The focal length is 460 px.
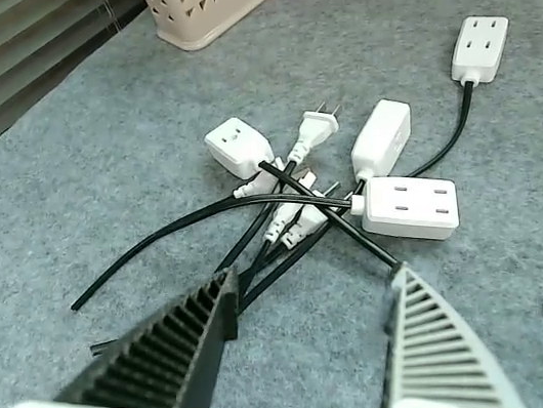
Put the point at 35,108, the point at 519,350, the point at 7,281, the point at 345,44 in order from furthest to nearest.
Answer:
1. the point at 35,108
2. the point at 345,44
3. the point at 7,281
4. the point at 519,350

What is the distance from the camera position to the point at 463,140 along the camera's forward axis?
0.998 ft

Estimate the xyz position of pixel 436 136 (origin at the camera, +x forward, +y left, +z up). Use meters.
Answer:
(0.311, -0.109, 0.044)

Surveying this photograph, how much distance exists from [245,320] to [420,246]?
10.7cm

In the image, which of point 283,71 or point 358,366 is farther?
point 283,71

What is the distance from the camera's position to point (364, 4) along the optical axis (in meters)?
0.420

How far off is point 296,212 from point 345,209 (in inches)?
1.22

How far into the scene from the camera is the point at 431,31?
1.238 ft

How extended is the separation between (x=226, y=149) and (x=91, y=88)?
0.654 ft

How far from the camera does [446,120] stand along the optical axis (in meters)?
0.317

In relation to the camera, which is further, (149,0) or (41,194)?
(149,0)

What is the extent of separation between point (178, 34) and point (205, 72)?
56 mm

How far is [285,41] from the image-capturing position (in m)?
0.411

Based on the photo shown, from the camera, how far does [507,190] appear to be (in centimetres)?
27.6

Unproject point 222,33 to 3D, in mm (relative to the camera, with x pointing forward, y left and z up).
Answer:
(442, 46, 162)

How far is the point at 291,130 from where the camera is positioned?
0.343 metres

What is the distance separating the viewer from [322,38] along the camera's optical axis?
0.402m
